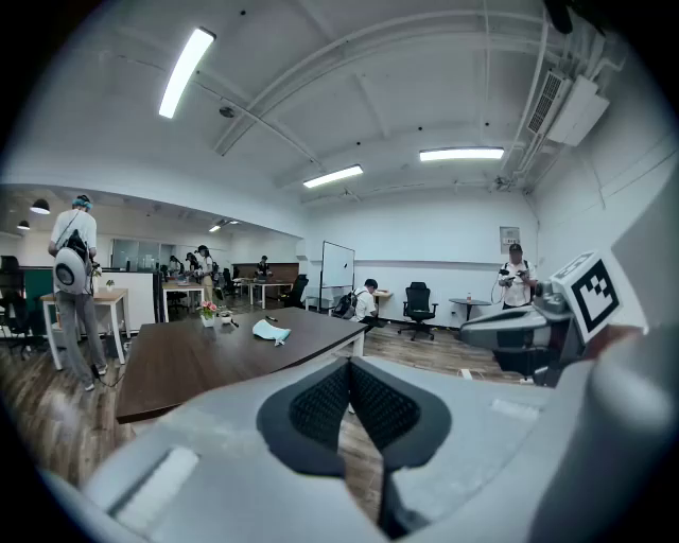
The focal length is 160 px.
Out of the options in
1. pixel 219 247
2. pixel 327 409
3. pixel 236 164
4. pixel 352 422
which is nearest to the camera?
pixel 327 409

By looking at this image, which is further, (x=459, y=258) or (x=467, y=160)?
(x=459, y=258)

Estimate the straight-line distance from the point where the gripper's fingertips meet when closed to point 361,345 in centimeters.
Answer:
101.3

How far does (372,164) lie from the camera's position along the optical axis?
268.1cm

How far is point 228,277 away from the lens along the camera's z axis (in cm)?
478.1

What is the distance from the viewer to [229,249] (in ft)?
16.992

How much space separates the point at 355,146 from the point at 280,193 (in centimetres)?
215.5

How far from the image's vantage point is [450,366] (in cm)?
161.7

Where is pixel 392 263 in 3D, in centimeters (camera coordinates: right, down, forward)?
(106.0, -29.0, 342.8)

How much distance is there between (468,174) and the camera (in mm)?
2272

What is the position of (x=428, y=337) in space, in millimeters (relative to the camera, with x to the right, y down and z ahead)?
(1514, 1102, 2585)

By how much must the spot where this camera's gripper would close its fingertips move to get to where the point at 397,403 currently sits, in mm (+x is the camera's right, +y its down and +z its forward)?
(17, 6, -49)

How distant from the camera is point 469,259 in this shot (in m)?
2.640

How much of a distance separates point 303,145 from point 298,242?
8.428 ft

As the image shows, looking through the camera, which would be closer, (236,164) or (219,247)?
(236,164)

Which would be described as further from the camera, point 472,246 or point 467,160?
point 472,246

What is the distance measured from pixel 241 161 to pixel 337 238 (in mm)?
2795

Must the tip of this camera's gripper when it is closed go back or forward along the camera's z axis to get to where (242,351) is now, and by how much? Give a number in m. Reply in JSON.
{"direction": "forward", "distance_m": 0.440}

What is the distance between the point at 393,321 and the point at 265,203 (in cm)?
393.1

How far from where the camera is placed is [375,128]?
6.203ft

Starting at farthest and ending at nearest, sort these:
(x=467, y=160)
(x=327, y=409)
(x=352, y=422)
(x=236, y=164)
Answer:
(x=236, y=164) > (x=467, y=160) > (x=352, y=422) > (x=327, y=409)

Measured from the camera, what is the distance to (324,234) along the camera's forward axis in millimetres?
4126

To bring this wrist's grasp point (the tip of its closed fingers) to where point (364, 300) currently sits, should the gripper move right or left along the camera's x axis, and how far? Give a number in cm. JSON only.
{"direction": "right", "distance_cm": 28.6}

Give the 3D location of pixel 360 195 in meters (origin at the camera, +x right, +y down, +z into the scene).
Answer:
(0.383, -1.909, 3.505)

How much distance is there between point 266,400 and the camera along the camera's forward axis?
0.055 meters

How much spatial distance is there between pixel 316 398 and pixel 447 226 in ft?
11.896

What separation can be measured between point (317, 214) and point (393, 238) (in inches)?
86.39
